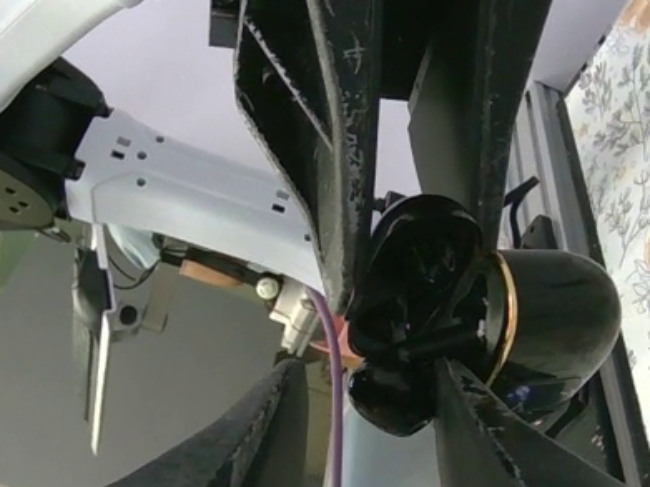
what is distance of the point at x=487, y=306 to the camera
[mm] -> around 134 millimeters
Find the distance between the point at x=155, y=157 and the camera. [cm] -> around 46.9 centimeters
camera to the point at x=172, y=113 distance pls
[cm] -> around 80.6 centimeters
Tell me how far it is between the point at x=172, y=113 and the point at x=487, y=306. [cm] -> around 71.6 centimeters
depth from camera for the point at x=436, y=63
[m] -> around 0.182 meters
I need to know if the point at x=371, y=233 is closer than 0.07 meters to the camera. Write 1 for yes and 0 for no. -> 0
